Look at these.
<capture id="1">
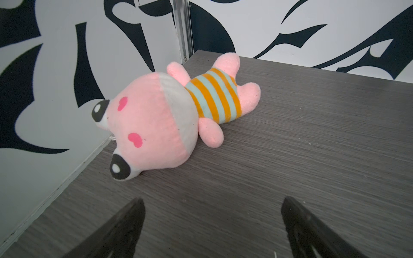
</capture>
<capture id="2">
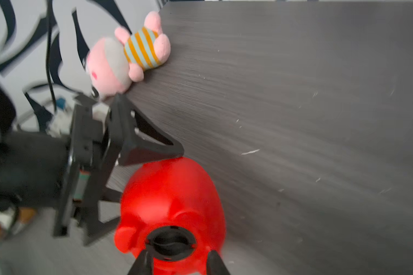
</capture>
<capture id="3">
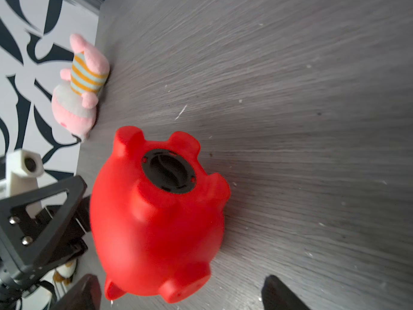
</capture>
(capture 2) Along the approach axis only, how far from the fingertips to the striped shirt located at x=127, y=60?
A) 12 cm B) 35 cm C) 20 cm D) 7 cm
B) 35 cm
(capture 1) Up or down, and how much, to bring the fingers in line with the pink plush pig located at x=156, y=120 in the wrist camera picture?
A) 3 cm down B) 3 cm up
B) 3 cm up
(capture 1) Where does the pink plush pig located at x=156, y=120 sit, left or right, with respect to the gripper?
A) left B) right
A) left
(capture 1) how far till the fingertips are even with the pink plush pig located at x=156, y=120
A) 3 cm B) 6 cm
B) 6 cm
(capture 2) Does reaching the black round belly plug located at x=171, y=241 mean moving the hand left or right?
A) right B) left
B) left
